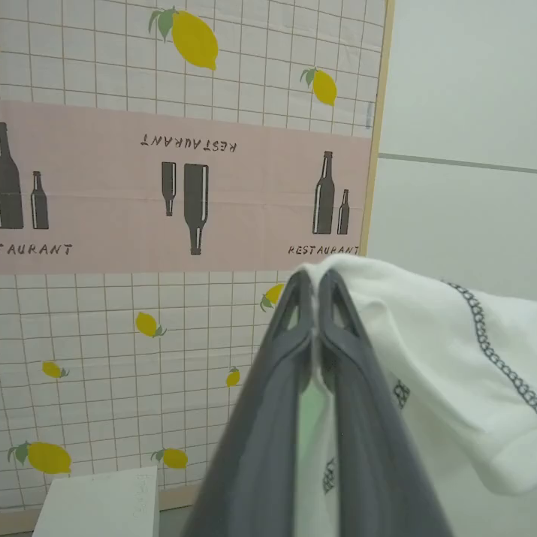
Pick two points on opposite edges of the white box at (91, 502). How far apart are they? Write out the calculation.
Physical size ≈ 23.6 cm
Endpoints: (44, 502), (160, 502)
Size in pixels = 160 − 44 = 116 px
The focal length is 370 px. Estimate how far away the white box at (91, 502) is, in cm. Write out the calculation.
Depth = focal length × physical size / size in pixels = 370 × 23.6 / 116 = 75.3 cm
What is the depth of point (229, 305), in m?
0.806
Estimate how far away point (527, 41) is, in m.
1.093
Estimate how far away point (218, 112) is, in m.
0.698
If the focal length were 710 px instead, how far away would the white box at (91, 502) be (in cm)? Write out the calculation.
Depth = focal length × physical size / size in pixels = 710 × 23.6 / 116 = 144.4 cm
